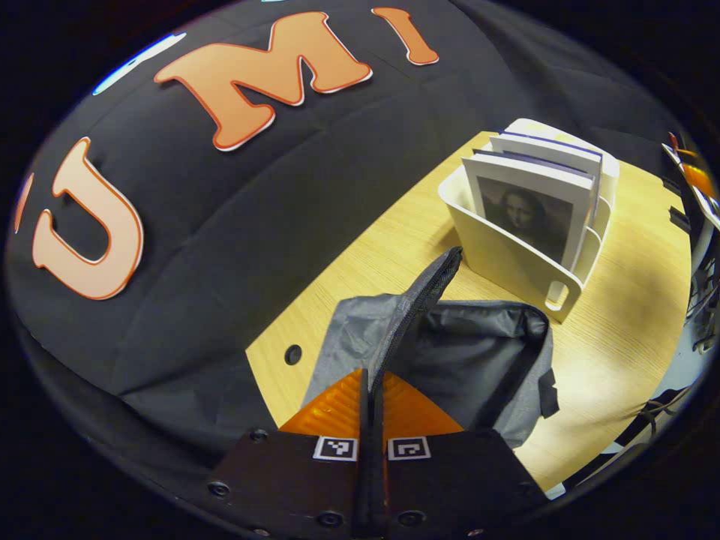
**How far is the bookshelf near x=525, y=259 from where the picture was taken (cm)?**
~25.7cm.

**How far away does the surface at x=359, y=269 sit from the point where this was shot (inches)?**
~22.9in.

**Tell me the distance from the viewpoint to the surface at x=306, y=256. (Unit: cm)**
~57.6cm.

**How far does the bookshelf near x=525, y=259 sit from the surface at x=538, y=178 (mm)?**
~121mm.

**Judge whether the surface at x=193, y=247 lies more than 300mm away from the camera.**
Yes.

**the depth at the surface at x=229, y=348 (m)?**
~0.571m.

